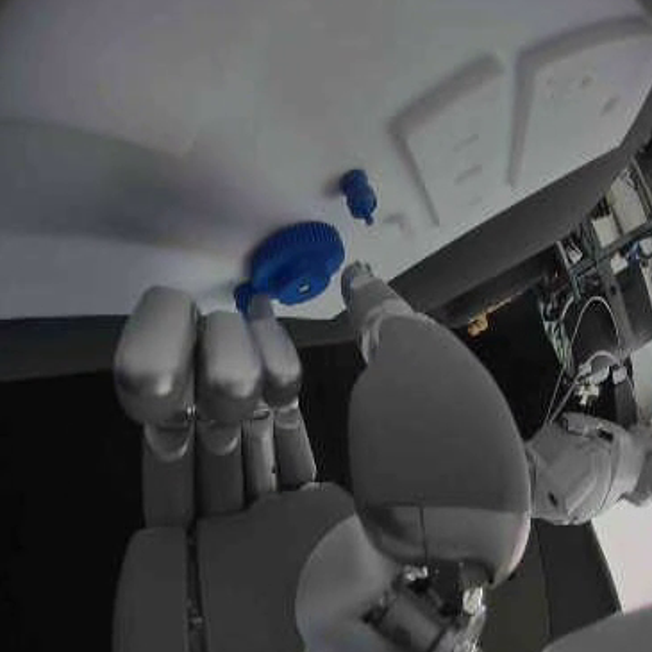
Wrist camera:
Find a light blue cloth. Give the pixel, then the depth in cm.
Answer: not in frame
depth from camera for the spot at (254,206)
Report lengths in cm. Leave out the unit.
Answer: 10.3
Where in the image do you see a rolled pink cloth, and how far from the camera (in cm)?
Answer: not found
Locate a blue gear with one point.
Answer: (295,261)
